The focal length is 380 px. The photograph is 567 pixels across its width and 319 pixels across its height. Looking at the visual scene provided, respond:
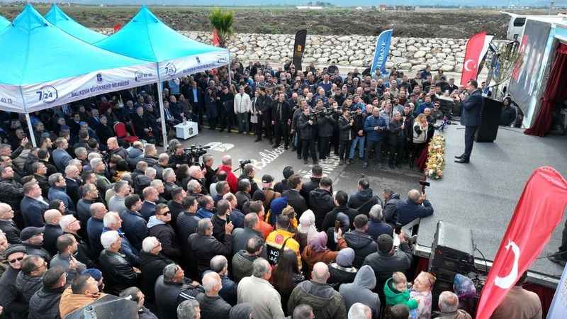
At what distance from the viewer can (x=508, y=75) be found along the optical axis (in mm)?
12656

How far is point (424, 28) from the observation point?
36.5m

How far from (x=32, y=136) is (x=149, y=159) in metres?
2.92

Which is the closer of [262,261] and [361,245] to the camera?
[262,261]

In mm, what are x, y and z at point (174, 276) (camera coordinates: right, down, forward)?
(-1070, 1154, 3727)

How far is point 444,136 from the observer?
10.0 m

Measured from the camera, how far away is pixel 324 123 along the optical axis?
9.70 meters

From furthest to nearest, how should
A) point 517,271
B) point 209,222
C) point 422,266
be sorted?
point 422,266 > point 209,222 > point 517,271

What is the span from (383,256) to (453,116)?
8.99 meters

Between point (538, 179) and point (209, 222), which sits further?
point (209, 222)

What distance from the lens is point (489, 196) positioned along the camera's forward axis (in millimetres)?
6957

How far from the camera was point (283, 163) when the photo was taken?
1030cm

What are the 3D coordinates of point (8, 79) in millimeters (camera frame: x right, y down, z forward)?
(-5497, -1592, 7562)

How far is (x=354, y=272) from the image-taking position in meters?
4.06

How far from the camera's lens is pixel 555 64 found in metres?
9.17

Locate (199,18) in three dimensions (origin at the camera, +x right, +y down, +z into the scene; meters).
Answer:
(-11.27, -18.88, 50.84)

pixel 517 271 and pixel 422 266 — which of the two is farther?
pixel 422 266

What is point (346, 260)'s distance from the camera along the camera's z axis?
4062 mm

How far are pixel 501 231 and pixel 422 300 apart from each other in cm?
282

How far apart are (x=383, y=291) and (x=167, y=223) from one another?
294 cm

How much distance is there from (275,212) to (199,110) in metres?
8.77

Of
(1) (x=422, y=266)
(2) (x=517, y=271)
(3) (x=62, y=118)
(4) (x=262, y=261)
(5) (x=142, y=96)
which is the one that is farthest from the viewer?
(5) (x=142, y=96)

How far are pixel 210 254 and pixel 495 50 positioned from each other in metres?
12.3
